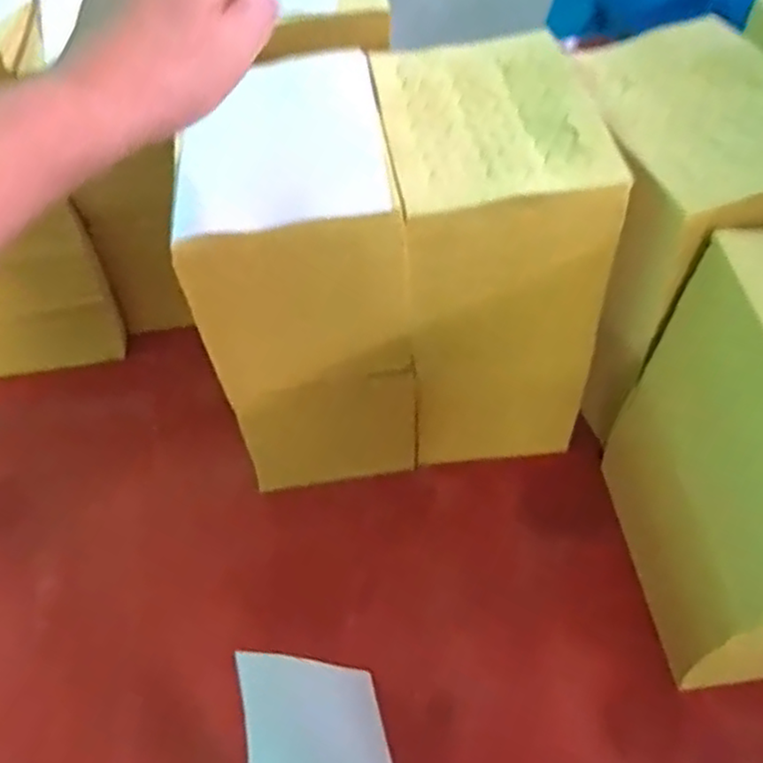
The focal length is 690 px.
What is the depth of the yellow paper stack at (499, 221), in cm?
47.5
